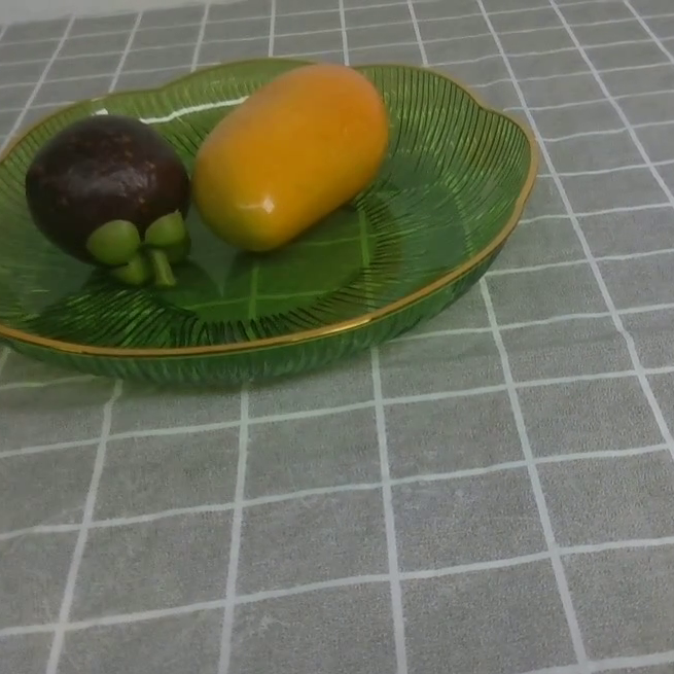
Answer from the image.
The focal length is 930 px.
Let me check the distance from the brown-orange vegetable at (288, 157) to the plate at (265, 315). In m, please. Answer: 0.066 m
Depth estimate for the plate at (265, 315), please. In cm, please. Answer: 38.1 cm
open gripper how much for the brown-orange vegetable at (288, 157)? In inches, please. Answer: 2.4 in
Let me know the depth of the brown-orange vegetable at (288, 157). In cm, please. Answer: 38.6 cm
